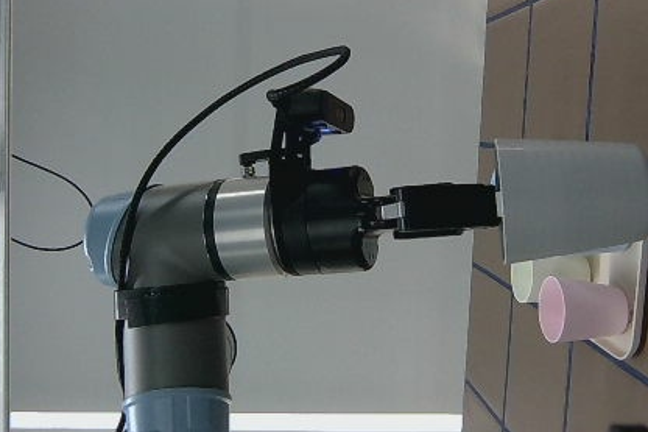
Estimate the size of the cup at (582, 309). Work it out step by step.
Physical size ≈ 9.8 cm
Endpoints: (539, 309), (628, 309)
Size in the image = 628 - 539 = 89 px
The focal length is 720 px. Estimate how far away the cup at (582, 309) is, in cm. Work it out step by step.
Distance = focal length × physical size / size in the image = 720 × 9.8 / 89 = 79.3 cm
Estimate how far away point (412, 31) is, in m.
2.023
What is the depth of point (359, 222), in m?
0.417
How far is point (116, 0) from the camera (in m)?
1.965
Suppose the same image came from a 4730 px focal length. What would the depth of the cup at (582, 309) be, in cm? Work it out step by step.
Distance = focal length × physical size / size in the image = 4730 × 9.8 / 89 = 520.8 cm
